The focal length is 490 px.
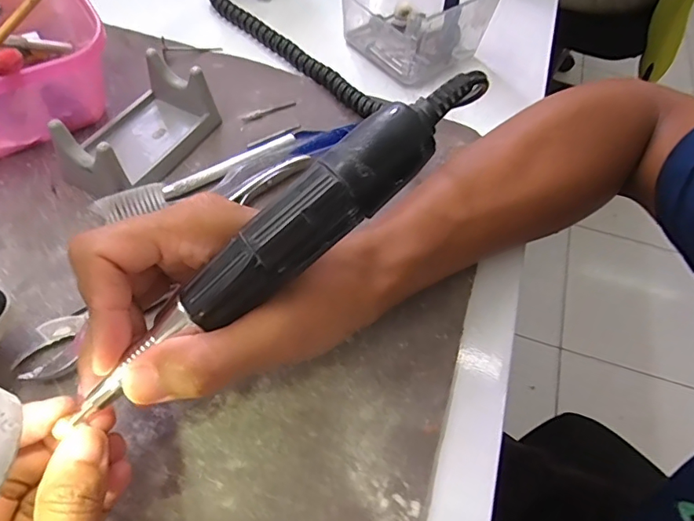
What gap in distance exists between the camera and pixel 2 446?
125 mm

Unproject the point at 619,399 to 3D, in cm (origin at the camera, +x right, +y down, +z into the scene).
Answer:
(57.7, 29.5, 104.9)

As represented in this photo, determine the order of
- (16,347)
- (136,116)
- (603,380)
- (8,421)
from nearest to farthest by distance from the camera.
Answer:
(8,421), (16,347), (136,116), (603,380)

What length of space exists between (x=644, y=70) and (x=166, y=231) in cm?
133.2

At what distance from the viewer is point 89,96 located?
0.322 metres

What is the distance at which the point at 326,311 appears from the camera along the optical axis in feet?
0.637

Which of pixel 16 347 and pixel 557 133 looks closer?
pixel 16 347

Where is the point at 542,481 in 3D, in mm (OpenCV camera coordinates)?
(169, 190, 426)

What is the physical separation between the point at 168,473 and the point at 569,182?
25.6 cm

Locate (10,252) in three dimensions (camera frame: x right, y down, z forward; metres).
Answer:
(-0.187, -0.005, 0.275)

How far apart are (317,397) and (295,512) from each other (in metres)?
0.051

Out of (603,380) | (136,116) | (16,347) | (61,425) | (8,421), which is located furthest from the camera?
(603,380)

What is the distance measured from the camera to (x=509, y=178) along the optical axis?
0.870 feet

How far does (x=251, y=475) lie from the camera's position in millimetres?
219

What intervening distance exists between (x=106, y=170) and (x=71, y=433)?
158mm

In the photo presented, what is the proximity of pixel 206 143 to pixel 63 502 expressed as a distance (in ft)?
0.780

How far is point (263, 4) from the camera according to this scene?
17.79 inches

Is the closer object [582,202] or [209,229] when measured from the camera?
[209,229]

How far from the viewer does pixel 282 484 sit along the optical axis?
0.715ft

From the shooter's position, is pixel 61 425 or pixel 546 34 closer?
pixel 61 425

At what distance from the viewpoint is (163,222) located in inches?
7.02

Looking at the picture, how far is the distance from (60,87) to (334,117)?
0.178m

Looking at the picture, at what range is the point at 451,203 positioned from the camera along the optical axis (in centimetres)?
25.2
